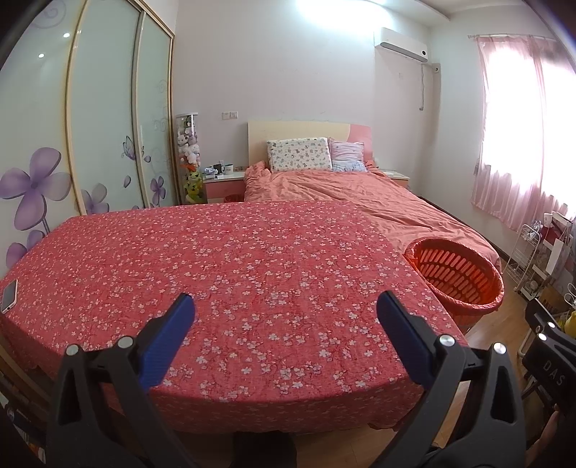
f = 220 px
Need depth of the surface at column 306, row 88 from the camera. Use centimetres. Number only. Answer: 207.9
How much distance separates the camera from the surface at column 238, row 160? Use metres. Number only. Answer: 2.340
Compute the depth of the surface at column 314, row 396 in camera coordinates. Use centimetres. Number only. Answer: 18.3
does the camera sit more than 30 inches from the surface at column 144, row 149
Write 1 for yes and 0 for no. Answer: 1
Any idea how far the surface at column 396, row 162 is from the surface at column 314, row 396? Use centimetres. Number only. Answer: 310.2
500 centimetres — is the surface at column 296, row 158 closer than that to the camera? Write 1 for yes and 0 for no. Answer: 1
